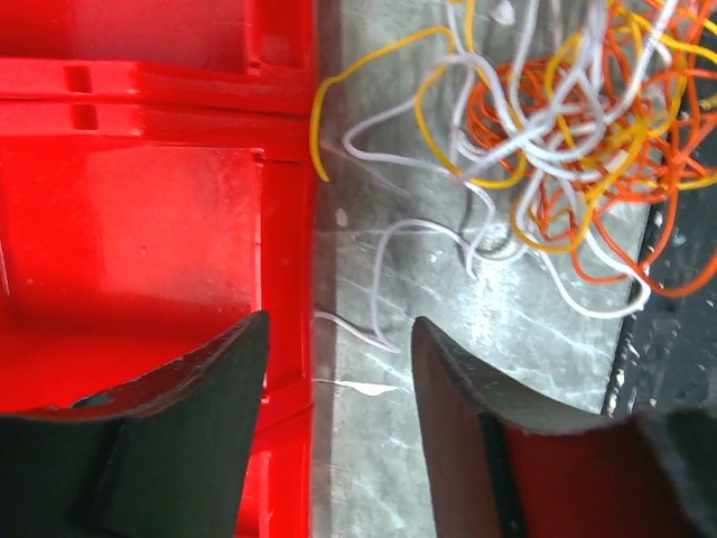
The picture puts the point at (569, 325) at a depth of 20.5 centimetres.
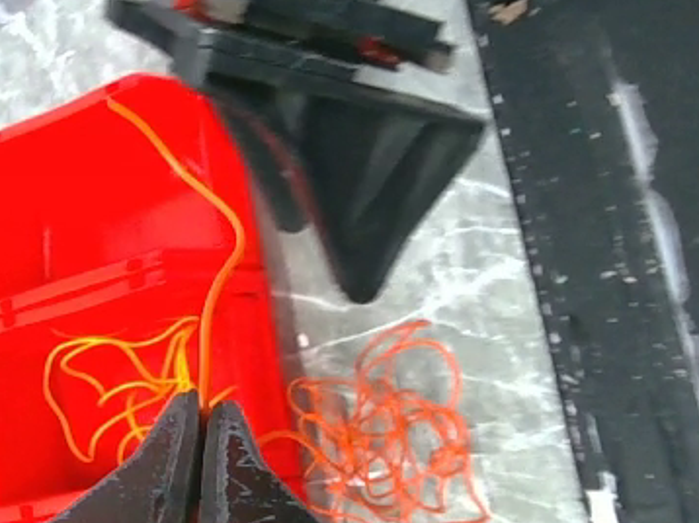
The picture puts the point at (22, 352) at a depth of 45.9 centimetres.
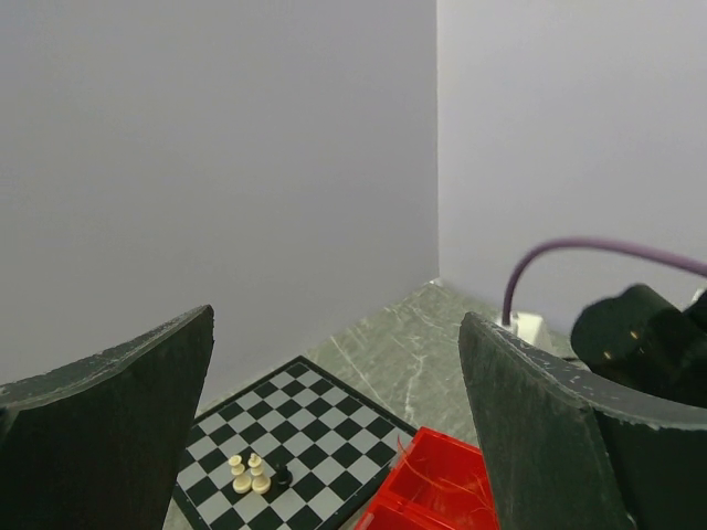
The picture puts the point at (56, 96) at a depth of 52.7 centimetres.
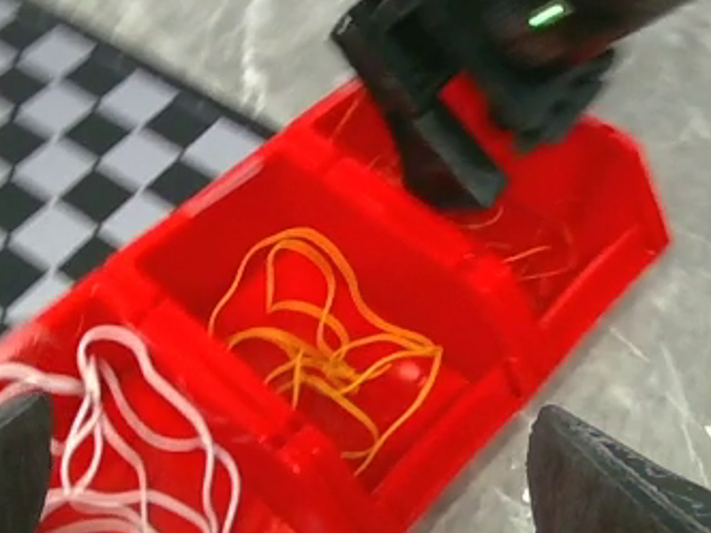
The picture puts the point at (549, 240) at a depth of 49.4 centimetres.
